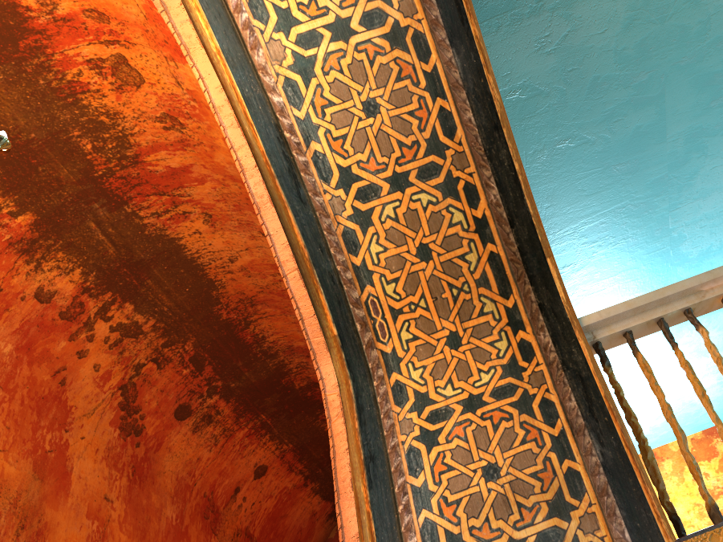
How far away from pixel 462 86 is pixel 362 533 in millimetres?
1973

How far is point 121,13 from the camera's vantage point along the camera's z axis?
3981 millimetres

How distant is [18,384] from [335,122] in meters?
2.71

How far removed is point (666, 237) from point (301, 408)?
145 inches

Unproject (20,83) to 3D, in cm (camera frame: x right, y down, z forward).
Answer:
(-181, -101, 435)

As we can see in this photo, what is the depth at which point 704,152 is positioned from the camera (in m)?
4.14

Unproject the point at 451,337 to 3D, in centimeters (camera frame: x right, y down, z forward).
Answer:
(42, 31, 317)

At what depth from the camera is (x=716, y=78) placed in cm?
378

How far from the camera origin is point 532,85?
12.2 feet

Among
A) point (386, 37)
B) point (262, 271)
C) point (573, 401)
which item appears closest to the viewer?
point (573, 401)

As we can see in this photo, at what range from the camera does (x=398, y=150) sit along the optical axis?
3240mm

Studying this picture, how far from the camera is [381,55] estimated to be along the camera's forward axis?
315cm

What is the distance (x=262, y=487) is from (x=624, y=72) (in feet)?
16.2

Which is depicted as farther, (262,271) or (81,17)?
(262,271)

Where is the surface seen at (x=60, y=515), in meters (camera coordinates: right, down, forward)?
(-1.73, 1.48, 4.56)

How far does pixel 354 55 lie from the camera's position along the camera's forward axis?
3165 mm

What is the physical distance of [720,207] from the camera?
4.48 metres

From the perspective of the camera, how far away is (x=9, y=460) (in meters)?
4.38

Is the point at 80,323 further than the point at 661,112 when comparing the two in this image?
Yes

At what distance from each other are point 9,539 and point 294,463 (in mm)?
3097

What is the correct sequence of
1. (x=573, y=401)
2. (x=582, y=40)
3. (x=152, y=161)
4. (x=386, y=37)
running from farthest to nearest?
1. (x=152, y=161)
2. (x=582, y=40)
3. (x=386, y=37)
4. (x=573, y=401)

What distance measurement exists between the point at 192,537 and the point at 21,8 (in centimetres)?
385

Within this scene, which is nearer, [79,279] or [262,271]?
[79,279]
